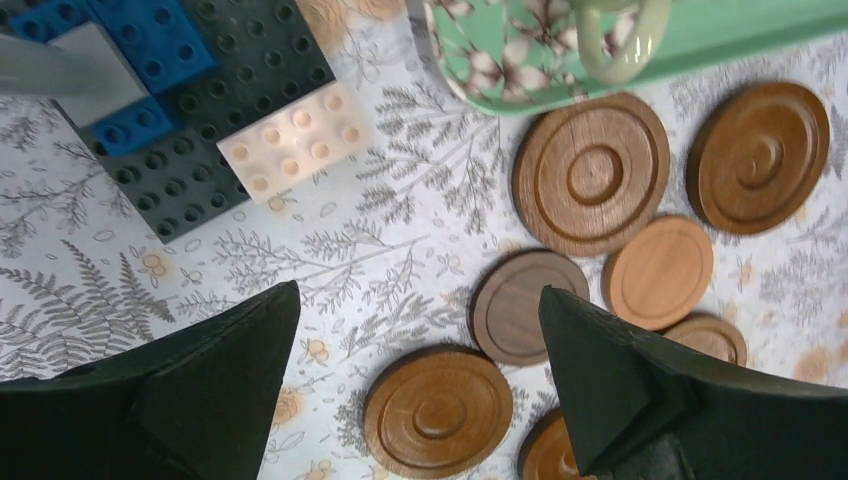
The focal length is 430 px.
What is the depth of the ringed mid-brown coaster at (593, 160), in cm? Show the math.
True size ≈ 10.3 cm
Edges: (574, 106), (611, 250)
Apparent size = √((611 − 574)² + (250 − 106)²) = 149 px
Distance = focal length × true size / apparent size = 430 × 10.3 / 149 = 29.7 cm
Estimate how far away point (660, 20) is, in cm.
18.2
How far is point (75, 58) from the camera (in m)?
0.17
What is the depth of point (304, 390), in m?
0.29
